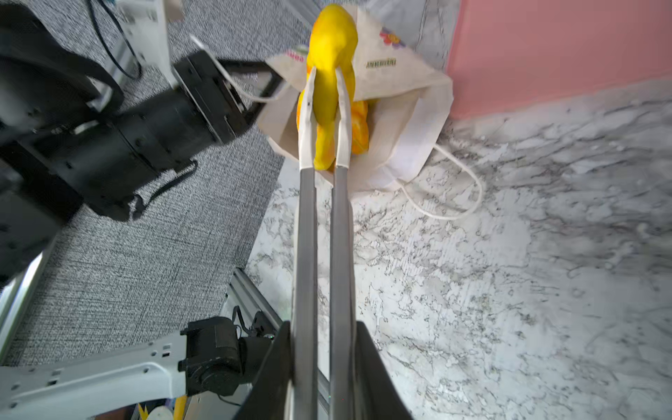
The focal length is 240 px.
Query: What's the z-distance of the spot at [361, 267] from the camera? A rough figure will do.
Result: 13 in.
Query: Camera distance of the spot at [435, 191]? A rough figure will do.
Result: 11 in.
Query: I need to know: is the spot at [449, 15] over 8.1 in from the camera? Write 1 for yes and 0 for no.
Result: 1
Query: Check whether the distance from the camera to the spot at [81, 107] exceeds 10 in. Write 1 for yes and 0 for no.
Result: 0
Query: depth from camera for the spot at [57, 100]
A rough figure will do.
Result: 6 in.
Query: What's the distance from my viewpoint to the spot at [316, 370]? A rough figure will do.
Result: 3 in.
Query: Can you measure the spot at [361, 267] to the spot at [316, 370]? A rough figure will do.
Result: 11 in.
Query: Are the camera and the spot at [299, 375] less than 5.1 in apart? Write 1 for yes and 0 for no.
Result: 1
